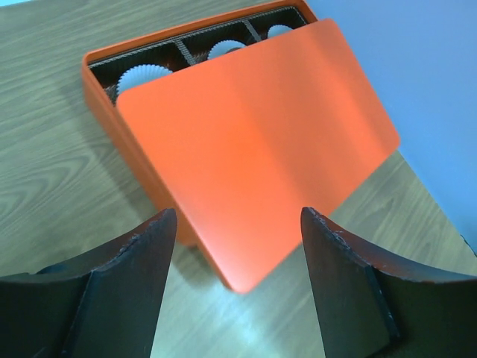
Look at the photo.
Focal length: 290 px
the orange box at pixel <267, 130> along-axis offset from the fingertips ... 0.148 meters
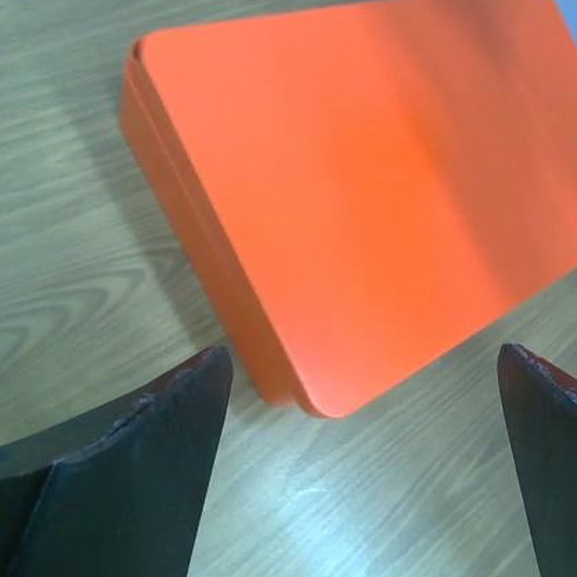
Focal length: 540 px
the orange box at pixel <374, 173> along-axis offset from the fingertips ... 0.152 meters
